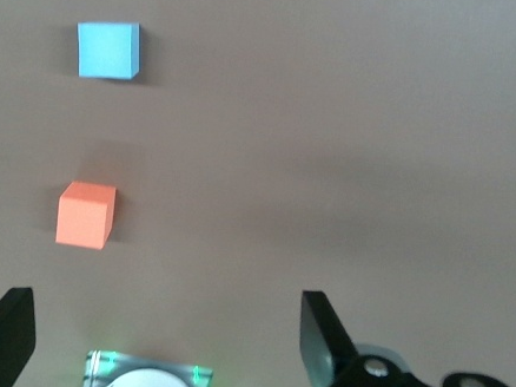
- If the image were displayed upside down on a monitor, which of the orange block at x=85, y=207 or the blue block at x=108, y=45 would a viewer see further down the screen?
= the blue block
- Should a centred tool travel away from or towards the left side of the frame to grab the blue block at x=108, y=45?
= towards
